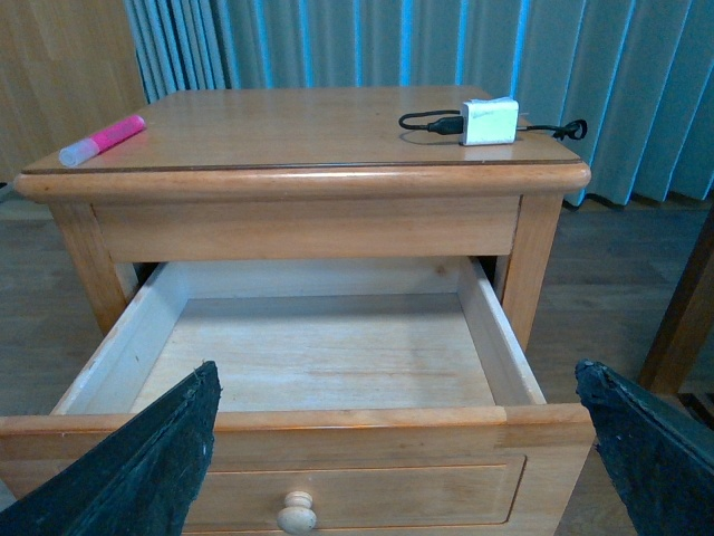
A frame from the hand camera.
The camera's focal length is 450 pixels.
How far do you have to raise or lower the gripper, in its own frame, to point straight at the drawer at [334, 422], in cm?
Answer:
13.3 centimetres down
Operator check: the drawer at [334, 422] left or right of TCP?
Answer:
left
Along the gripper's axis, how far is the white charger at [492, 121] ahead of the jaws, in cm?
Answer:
34.2 centimetres
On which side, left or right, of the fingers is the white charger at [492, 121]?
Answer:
right
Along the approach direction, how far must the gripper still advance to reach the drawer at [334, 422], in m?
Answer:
0.103 metres
